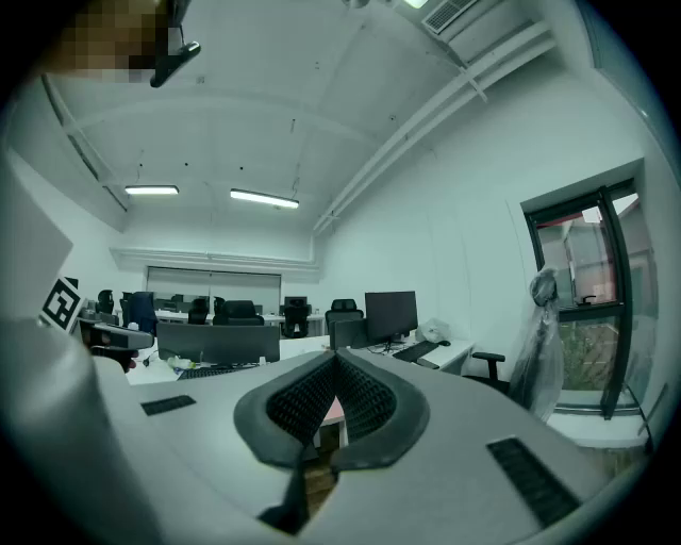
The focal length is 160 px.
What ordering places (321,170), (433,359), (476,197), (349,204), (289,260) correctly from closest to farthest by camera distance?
1. (433,359)
2. (476,197)
3. (321,170)
4. (349,204)
5. (289,260)

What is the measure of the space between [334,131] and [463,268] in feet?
7.48

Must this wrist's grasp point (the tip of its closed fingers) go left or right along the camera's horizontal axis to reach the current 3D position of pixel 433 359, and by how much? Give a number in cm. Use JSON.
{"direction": "right", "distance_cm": 61.7}

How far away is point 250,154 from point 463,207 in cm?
302.7

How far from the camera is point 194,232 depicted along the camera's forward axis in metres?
2.79

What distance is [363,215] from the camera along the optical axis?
272.0 centimetres

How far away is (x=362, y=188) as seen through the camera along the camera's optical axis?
2286 millimetres

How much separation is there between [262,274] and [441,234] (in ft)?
12.45

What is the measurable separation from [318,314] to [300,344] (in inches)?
100.93

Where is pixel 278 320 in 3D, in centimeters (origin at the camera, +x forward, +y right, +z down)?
(308.4, -127.0, 106.0)

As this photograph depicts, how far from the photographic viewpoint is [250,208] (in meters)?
3.28

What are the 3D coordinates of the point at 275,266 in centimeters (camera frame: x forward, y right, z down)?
(371.3, -157.4, -6.5)

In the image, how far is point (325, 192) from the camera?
123.99 inches

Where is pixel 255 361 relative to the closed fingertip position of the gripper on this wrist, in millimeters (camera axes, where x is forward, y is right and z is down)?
(748, -520, 523)

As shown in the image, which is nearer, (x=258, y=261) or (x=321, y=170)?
(x=321, y=170)

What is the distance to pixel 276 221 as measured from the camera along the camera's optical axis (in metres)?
3.73

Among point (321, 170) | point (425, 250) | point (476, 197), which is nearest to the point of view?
point (476, 197)

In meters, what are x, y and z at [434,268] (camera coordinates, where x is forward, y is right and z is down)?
(1.515, 0.975, -0.006)

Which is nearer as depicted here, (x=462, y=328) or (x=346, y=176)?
(x=462, y=328)

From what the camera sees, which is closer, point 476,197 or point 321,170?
point 476,197

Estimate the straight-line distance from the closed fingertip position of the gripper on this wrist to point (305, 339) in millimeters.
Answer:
1654

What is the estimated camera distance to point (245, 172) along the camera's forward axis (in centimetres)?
241.4

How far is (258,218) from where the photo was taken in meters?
3.53

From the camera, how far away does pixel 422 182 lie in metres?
1.64

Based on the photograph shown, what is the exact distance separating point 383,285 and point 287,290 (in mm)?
2594

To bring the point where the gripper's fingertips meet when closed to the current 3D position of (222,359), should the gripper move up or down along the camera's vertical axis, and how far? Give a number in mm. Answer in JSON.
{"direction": "down", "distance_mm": 493}

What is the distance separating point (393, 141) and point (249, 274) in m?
3.88
